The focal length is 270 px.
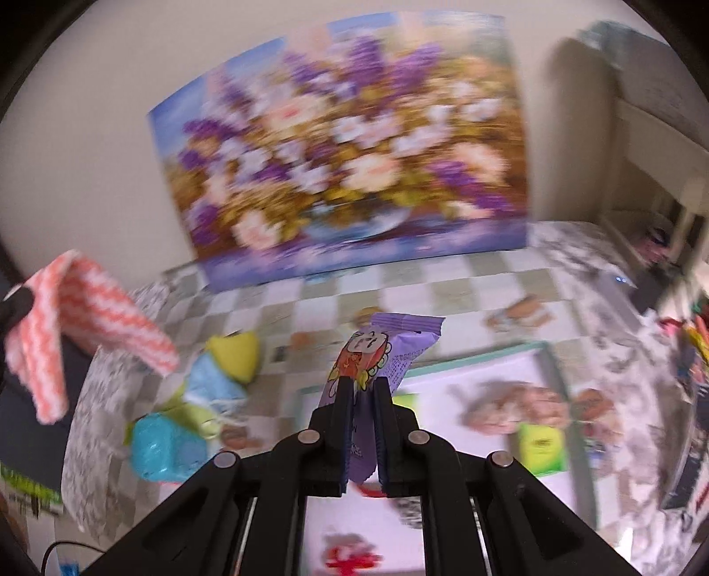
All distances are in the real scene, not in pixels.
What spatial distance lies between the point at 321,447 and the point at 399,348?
60 millimetres

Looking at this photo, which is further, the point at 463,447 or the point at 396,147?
the point at 396,147

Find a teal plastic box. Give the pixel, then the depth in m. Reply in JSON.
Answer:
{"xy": [165, 448], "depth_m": 0.216}

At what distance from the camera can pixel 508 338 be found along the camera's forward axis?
0.30 metres

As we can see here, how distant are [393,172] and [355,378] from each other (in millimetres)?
314

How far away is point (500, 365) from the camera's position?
0.28 m

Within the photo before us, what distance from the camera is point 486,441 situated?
233 mm

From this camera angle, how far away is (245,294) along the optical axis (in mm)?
463

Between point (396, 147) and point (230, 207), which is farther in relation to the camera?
point (230, 207)

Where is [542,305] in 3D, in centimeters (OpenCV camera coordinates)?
(24.9, -0.8, 31.0)

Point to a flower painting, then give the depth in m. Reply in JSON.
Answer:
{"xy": [354, 155], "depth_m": 0.330}

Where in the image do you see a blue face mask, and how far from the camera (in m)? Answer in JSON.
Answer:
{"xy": [212, 383], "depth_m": 0.305}

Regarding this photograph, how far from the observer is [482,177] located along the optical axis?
1.070 ft

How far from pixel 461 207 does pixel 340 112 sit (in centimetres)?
21.9

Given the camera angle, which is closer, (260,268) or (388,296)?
(388,296)

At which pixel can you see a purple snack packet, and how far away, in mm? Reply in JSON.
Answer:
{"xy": [390, 349], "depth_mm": 120}

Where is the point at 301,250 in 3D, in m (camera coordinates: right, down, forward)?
(-0.093, -0.099, 0.422)

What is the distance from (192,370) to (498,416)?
1.208ft

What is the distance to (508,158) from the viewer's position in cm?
30.2

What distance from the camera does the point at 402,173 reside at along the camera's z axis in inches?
13.37

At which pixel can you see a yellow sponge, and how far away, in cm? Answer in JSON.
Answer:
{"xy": [236, 354], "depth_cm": 34.0}

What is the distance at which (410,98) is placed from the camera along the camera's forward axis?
0.27 metres
